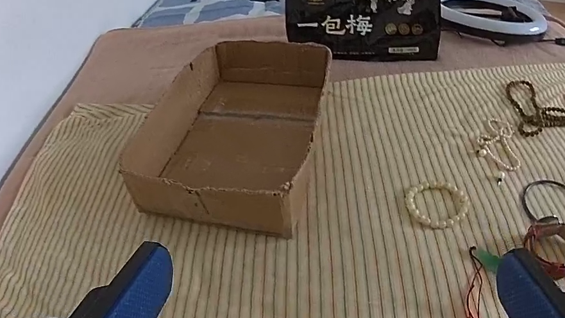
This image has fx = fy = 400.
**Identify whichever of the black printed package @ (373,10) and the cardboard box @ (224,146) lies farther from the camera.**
The black printed package.

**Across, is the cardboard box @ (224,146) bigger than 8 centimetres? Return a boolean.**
True

